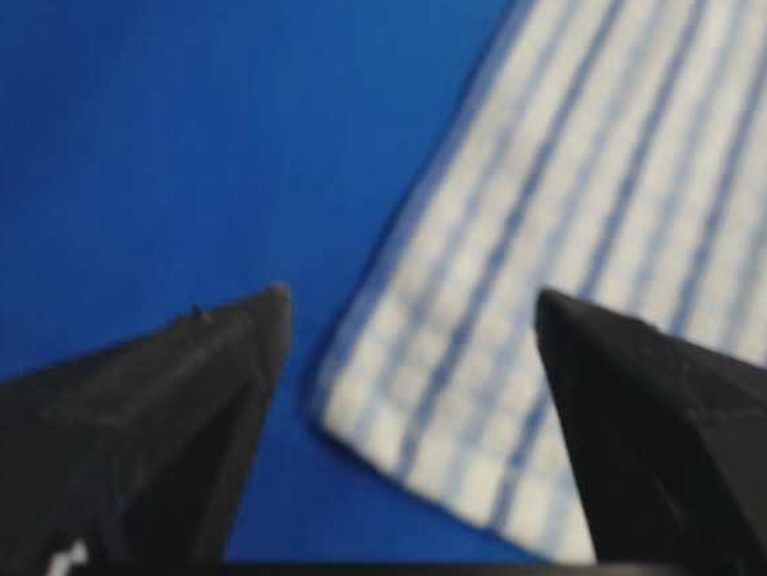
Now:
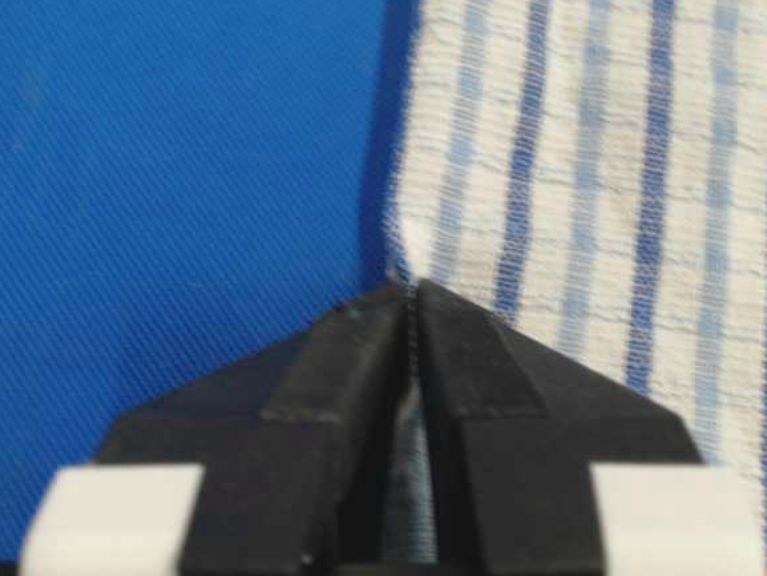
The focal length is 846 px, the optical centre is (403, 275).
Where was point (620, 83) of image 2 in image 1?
out of view
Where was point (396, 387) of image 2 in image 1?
on the gripper
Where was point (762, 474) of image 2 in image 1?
out of view
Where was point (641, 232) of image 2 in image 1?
out of view
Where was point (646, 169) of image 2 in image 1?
out of view
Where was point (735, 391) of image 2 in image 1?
out of view
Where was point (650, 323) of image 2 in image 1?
out of view
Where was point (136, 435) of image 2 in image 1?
on the gripper
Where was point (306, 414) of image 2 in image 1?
on the gripper
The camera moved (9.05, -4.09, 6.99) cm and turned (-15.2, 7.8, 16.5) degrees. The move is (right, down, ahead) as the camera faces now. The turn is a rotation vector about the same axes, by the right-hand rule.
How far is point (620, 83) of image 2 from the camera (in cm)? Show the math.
In image 1: out of view, so can't triangulate
Estimated depth ≈ 17.4 cm
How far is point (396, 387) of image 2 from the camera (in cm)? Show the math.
In image 1: it moves with the camera, so can't triangulate
Estimated depth ≈ 14.7 cm
